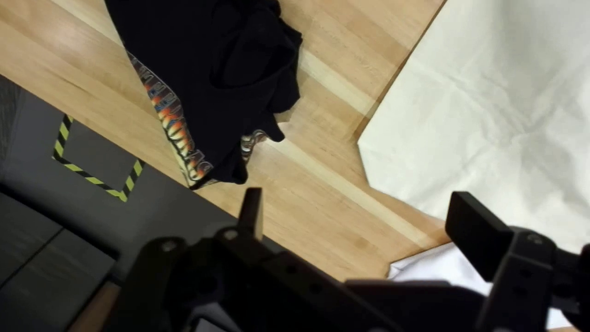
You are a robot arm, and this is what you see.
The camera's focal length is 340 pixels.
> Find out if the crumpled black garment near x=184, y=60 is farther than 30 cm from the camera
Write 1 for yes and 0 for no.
1
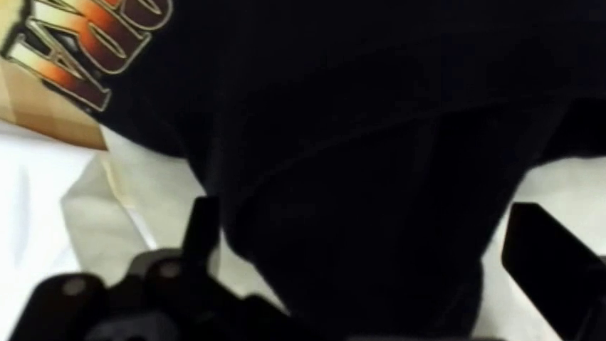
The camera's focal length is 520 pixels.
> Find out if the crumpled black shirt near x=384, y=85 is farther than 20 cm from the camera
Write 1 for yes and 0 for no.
0
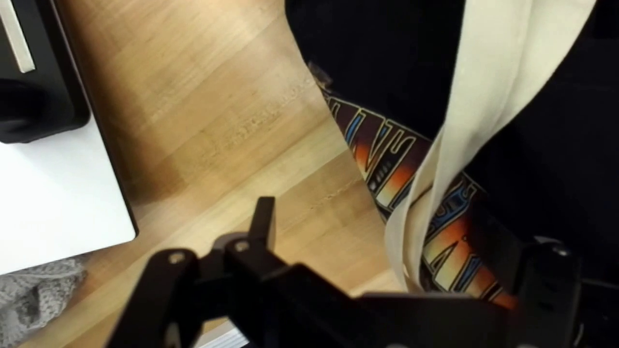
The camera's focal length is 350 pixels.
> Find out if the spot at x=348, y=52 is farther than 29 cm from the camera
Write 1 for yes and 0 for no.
0
